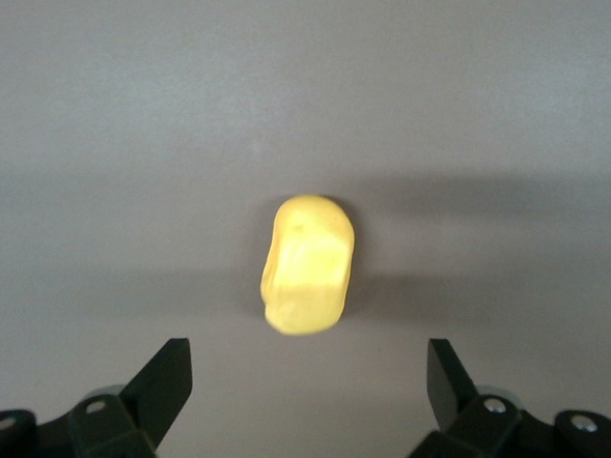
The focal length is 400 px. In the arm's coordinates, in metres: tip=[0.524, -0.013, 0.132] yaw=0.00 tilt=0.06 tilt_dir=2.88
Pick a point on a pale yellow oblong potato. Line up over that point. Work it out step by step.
Pale yellow oblong potato: at (307, 266)
Spot straight below the gripper: (327, 298)
Gap right in the picture: about -0.012 m
Gap up in the picture: about 0.021 m
Picture right, in the arm's axes = (cos(yaw), sin(yaw)) = (cos(0.00), sin(0.00)) = (1.000, 0.000)
Picture up, in the arm's axes = (-sin(yaw), cos(yaw)) = (0.000, 1.000)
Move = gap right * picture right + gap up * picture up = -0.012 * (1.000, 0.000) + 0.021 * (0.000, 1.000) = (-0.012, 0.021) m
Goal = tip + move = (0.524, -0.013) + (-0.012, 0.021) = (0.512, 0.008) m
Length of the move = sqrt((-0.012)^2 + 0.021^2) = 0.024 m
Lined up before moving (within 0.02 m)? 0.024 >= 0.02, so no
